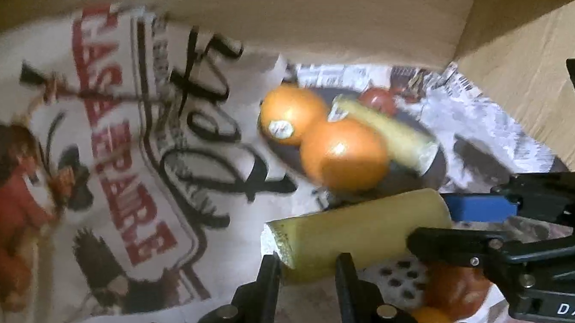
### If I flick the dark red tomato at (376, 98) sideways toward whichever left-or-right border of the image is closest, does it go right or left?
right

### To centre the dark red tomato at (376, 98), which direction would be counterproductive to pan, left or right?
left

